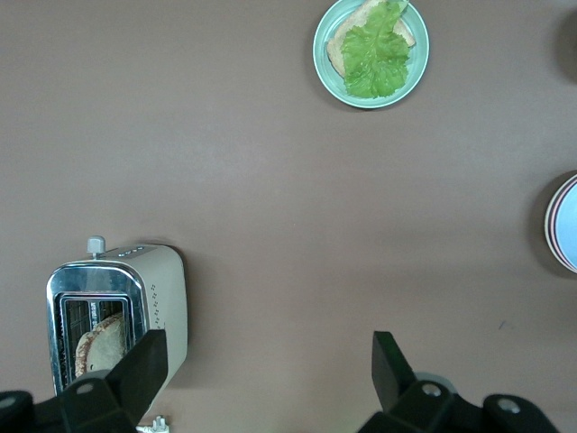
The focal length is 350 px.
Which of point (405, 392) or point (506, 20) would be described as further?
point (506, 20)

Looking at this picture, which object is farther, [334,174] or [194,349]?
[194,349]

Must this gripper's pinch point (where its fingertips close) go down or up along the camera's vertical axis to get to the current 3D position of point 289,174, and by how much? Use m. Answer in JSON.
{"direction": "up", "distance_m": 0.146}

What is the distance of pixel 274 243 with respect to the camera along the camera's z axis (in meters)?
0.65

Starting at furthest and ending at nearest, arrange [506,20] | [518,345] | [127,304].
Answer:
[518,345]
[506,20]
[127,304]

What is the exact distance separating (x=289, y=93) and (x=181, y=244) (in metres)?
0.34

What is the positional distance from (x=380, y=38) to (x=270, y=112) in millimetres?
219

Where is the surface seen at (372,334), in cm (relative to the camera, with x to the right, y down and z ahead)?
(15.4, 21.5, 65.9)

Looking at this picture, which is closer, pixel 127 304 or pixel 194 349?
pixel 127 304

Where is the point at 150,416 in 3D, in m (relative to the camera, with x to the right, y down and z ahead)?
(-0.284, 0.394, 0.698)

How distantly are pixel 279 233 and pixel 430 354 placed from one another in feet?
1.21

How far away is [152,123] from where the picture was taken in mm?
642

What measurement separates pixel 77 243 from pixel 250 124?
0.41 meters

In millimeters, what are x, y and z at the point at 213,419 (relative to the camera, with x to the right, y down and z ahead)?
(-156, 396, 691)

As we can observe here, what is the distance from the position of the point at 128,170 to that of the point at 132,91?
144 mm

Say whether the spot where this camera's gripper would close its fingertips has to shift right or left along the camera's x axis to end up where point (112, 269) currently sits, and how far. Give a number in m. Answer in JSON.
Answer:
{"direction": "left", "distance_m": 0.245}

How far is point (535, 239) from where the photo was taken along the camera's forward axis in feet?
2.06

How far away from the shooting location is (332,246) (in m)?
0.65

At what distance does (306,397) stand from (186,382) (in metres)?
0.24

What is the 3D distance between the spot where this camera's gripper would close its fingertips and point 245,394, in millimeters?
594

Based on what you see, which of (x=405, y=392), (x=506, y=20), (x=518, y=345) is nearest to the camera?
(x=405, y=392)

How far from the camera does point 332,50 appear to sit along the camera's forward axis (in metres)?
0.59

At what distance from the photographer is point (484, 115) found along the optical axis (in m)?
0.61

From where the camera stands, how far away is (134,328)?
19.69 inches

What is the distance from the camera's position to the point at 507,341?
0.65 meters

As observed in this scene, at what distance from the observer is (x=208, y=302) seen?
2.195ft

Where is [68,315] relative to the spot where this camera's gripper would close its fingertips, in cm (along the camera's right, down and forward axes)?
(-31.9, 7.8, 34.6)
